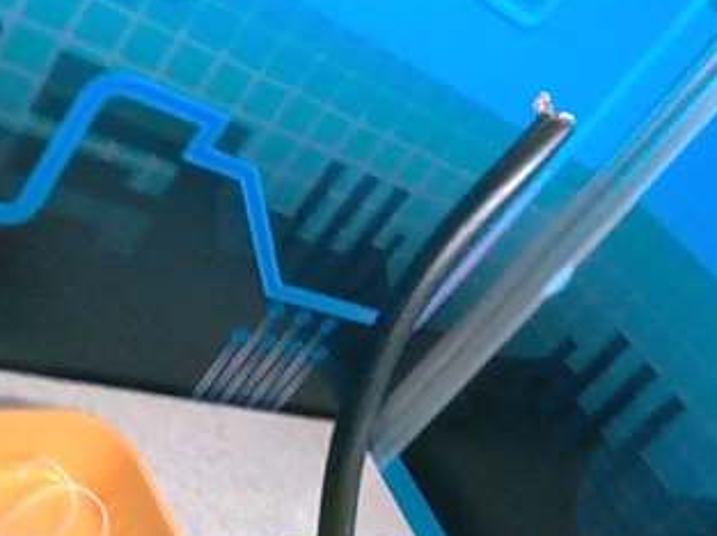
> how far away is the point at [427, 186] from the camera in this shot
Tell me briefly.
The camera is 86.1 centimetres from the point at [427, 186].
> Checking: how far is the point at [14, 447] from my camera right now? Tell me briefly.
About 65.6 centimetres.
> How far away from the viewer does the point at [221, 289] sit? Tell me briefly.
Estimated at 82.8 centimetres.
> Tell me the depth offset from the point at [385, 342] to the point at [56, 88]. Tell me briefly.
Something like 53.3 centimetres.
> How far do you reckon the point at [51, 191] is from the point at [654, 241]? Tell me briefly.
About 59.5 centimetres.
> Find the distance between the point at [14, 447] and the point at [221, 289]. Tell me briefly.
Around 24.3 centimetres, point to point.
